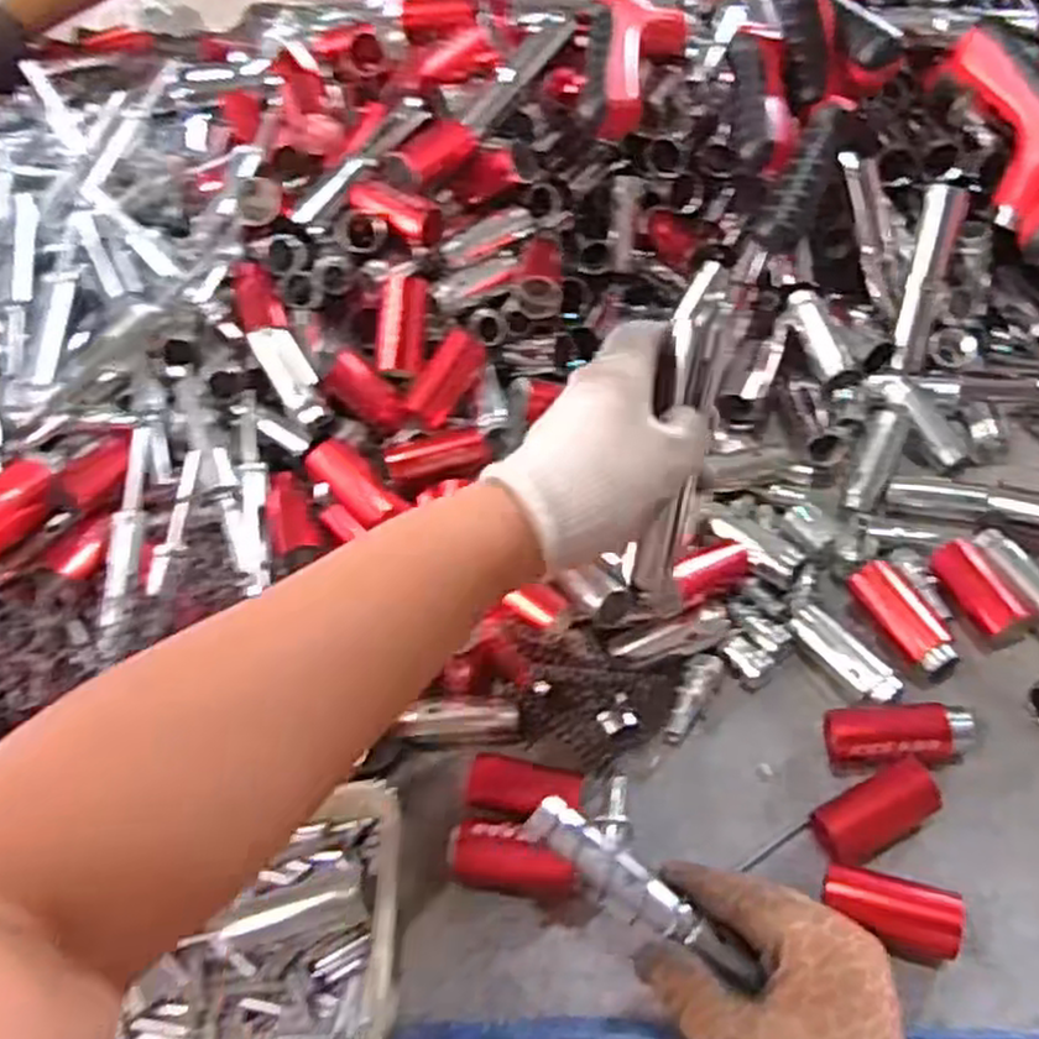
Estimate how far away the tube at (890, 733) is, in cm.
48.1
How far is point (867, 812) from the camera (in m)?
0.441
